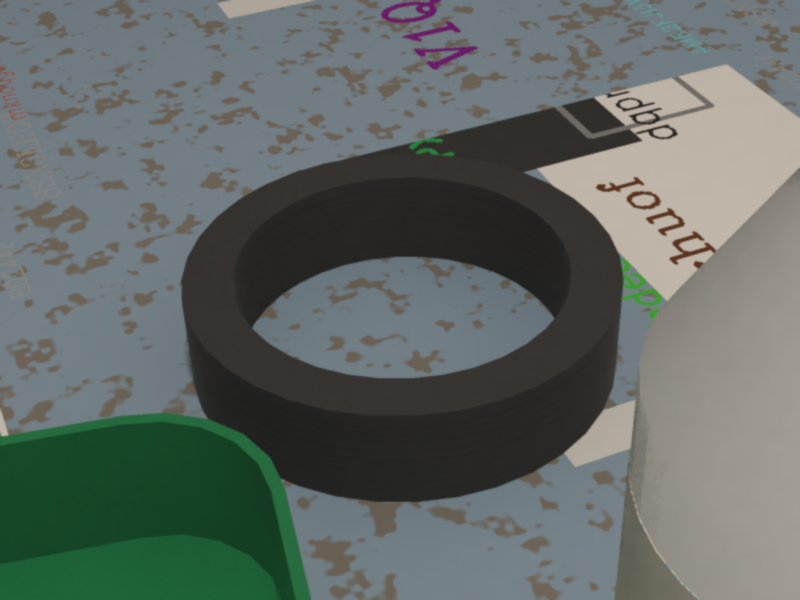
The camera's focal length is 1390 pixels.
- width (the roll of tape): 9.2 centimeters
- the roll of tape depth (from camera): 27.3 centimeters
